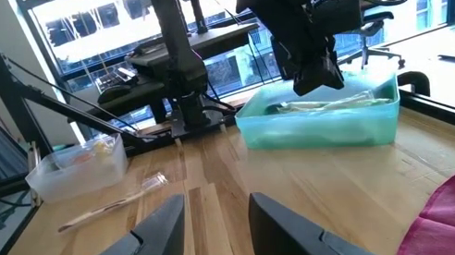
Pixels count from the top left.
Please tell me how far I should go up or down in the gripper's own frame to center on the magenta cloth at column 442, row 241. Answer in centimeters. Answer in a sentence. The up/down offset of the magenta cloth at column 442, row 241 from the tool axis, in gripper coordinates, is 12.0 centimeters down.
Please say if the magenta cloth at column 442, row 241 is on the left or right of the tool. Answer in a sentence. With respect to the fingers, the magenta cloth at column 442, row 241 is located on the right.
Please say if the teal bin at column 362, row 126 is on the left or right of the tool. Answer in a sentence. With respect to the fingers, the teal bin at column 362, row 126 is located on the right.
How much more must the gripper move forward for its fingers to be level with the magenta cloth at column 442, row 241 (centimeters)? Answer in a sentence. Moving straight along its axis, the tool tip reaches the level of the magenta cloth at column 442, row 241 after 13.5 centimeters.
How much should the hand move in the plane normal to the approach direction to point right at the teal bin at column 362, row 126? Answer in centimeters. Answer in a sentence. To center the teal bin at column 362, row 126 on the tool axis, the gripper moves 24.2 centimeters right and 6.4 centimeters down.
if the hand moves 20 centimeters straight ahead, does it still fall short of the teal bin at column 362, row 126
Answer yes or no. Yes.
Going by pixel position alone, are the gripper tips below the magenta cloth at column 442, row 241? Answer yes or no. No.
